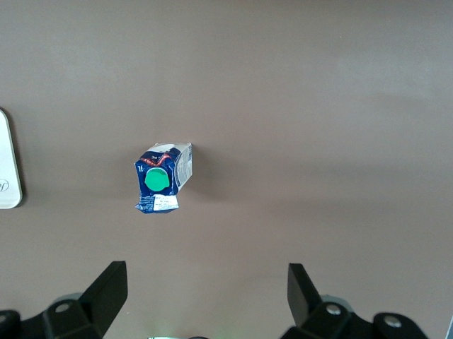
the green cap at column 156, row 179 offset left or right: Left: 9 cm.
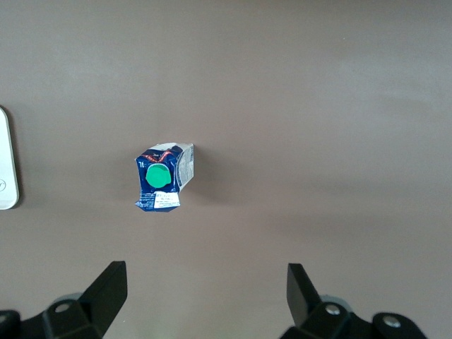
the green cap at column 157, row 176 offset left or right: Left: 8 cm.
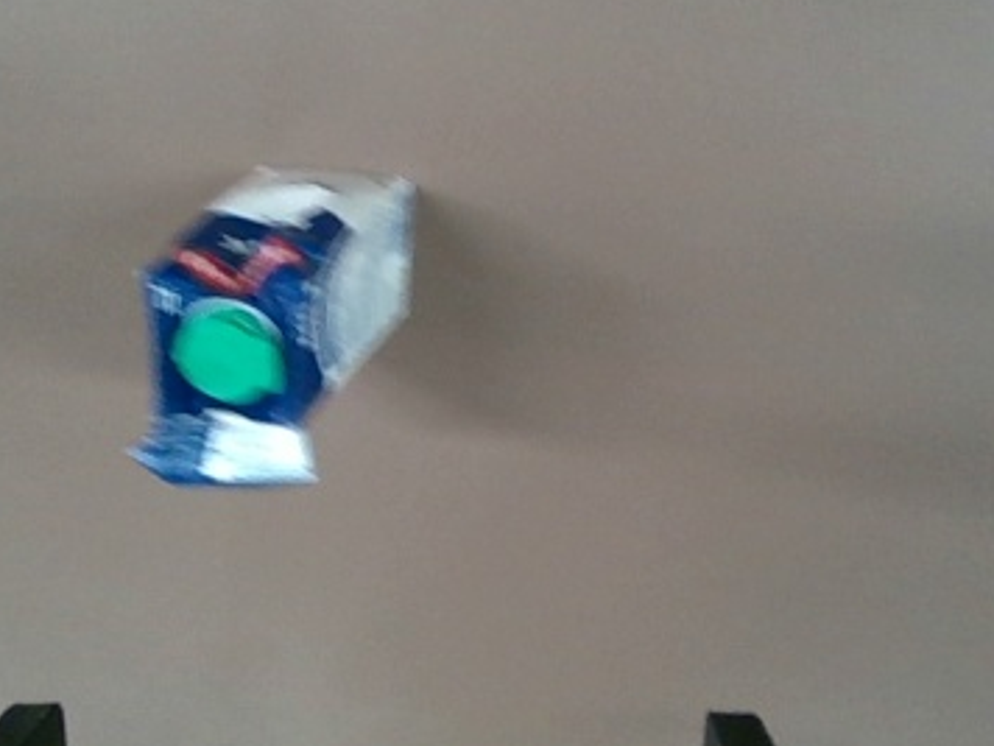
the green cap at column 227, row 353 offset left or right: Left: 7 cm.
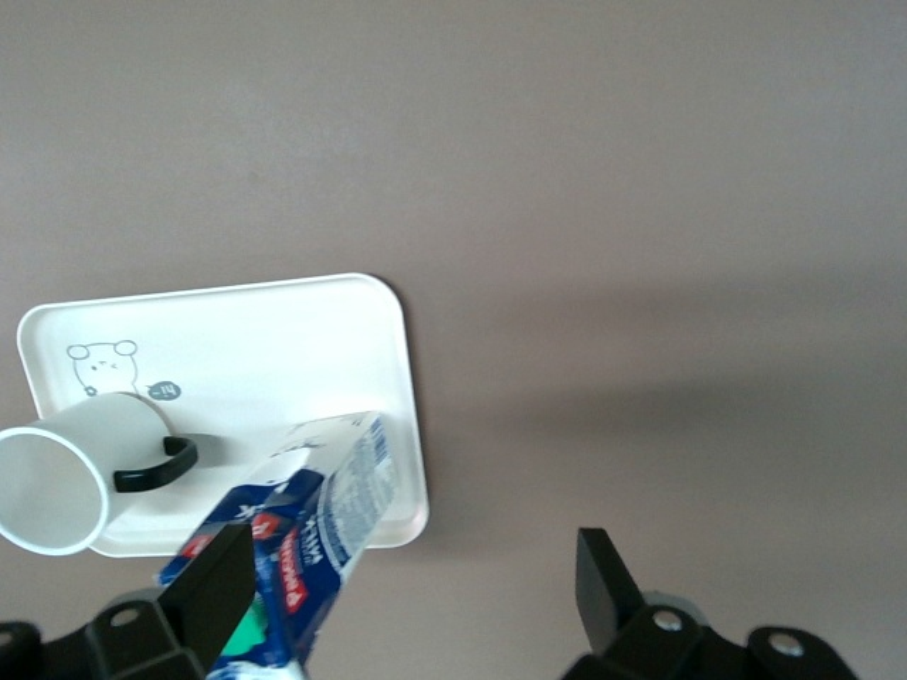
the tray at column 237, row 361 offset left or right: Left: 16 cm.
